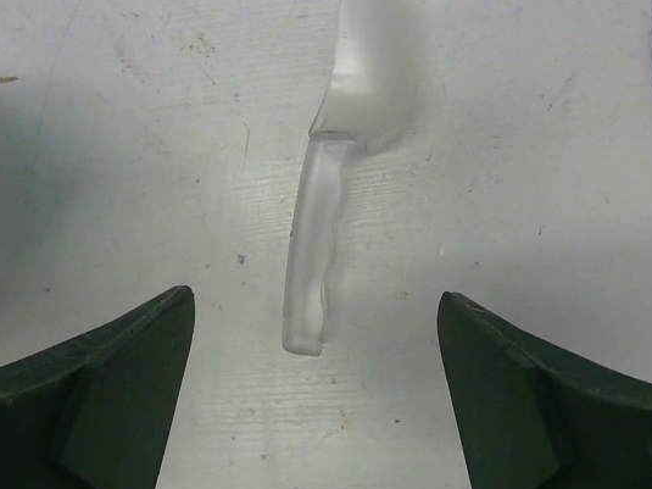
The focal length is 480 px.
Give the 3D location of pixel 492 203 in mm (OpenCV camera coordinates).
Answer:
(91, -23, 262)

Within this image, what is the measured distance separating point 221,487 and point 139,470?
19.4 cm

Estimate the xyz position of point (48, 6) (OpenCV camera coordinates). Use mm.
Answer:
(-170, -146, 289)

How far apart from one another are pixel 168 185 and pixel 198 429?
5.64 inches

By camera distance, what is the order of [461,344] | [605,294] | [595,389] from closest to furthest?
1. [595,389]
2. [461,344]
3. [605,294]

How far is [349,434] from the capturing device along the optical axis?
0.882 feet

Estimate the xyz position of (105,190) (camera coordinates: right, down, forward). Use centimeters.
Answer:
(-13.2, -3.2, 28.5)

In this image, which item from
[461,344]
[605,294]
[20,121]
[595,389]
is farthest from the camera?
[20,121]

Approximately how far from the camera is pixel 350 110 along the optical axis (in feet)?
0.885

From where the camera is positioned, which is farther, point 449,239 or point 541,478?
point 449,239

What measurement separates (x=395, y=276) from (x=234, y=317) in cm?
9.5

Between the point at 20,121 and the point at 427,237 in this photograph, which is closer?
the point at 427,237

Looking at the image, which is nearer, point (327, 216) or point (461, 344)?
point (461, 344)

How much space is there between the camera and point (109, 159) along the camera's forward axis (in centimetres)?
28.5

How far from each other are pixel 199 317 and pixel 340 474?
0.120m

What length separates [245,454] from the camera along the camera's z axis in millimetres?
275

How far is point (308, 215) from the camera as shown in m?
0.273

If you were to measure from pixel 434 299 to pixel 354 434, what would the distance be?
3.47 inches

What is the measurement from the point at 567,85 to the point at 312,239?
16.2 centimetres

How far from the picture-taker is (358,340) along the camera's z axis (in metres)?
0.269

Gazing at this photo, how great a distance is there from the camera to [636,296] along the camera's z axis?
253 mm

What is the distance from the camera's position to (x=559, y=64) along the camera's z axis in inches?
10.14

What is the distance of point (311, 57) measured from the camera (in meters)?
0.272
